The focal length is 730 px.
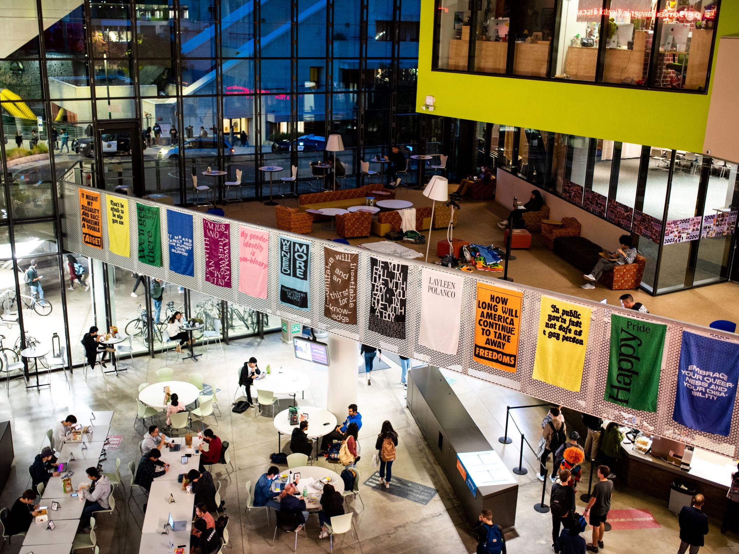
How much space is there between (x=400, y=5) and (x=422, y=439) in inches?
551

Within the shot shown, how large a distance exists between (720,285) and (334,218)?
10.0 meters

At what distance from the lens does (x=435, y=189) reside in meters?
14.0

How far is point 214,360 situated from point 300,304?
734cm

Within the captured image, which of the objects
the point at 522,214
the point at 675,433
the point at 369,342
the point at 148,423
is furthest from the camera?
the point at 522,214

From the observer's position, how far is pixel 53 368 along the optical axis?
1898 cm

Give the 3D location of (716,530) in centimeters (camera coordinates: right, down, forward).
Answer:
(616, 452, 1312)

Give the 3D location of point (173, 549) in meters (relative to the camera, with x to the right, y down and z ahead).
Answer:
(-3.09, 4.29, 11.37)

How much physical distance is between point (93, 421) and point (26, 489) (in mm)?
1819

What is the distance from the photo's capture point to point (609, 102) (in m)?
13.3

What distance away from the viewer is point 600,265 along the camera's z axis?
1547 cm

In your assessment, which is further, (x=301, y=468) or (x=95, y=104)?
(x=95, y=104)

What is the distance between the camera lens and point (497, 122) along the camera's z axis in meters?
15.7

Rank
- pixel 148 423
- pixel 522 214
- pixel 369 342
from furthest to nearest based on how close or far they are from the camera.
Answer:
pixel 522 214
pixel 148 423
pixel 369 342

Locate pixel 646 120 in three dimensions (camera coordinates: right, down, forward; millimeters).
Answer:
(4802, -2710, 12711)

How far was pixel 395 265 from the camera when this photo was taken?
459 inches

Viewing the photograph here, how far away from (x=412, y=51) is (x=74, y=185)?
11859 mm

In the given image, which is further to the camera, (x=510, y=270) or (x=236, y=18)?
(x=236, y=18)

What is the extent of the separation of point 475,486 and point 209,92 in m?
13.1

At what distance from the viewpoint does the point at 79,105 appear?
17.6m

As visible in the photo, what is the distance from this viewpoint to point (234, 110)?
2074 centimetres

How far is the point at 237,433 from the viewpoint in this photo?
16246 mm

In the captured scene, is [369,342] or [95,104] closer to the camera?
[369,342]
